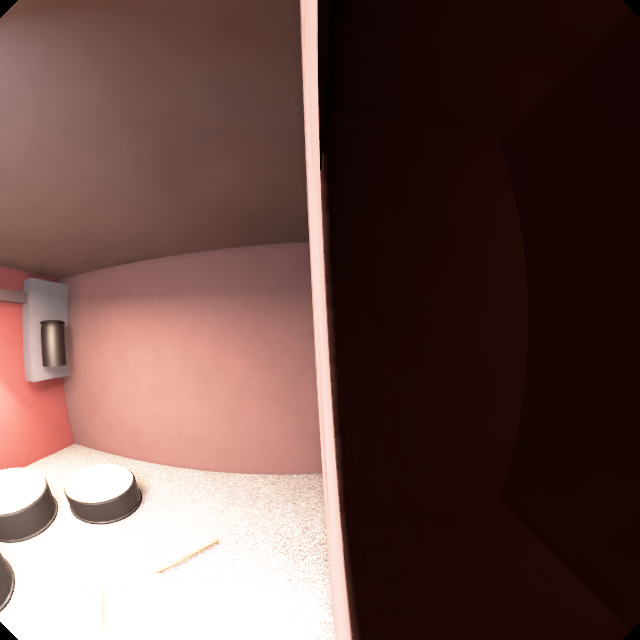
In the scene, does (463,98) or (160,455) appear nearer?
(463,98)

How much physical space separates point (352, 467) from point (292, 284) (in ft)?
8.010

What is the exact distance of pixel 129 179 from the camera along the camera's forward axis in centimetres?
125.0

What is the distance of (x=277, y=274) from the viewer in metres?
3.014

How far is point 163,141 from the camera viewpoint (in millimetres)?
1014

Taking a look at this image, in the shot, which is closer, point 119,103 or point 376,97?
point 376,97

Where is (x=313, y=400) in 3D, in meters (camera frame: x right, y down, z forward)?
(-0.075, 0.932, 2.973)

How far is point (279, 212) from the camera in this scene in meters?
2.170

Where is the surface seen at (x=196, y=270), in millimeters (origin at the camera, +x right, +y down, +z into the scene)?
(-1524, -611, 2993)

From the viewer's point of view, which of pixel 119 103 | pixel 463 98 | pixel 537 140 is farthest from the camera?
pixel 119 103

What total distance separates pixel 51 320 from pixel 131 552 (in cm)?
314.2

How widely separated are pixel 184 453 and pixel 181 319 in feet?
5.866

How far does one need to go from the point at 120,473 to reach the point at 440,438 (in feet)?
11.262

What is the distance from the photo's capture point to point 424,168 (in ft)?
0.621

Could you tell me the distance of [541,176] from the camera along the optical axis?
7.4 centimetres

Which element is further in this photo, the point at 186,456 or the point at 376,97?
the point at 186,456

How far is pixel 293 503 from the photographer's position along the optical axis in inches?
90.66

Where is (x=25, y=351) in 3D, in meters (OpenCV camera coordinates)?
(-4.168, 0.446, 2.045)

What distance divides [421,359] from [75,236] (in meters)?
3.099

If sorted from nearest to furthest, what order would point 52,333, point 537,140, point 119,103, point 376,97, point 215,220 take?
point 537,140 < point 376,97 < point 119,103 < point 215,220 < point 52,333

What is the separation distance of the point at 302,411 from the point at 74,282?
409.9 centimetres

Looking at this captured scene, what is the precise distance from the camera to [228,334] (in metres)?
2.976

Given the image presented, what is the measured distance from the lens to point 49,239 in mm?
1607
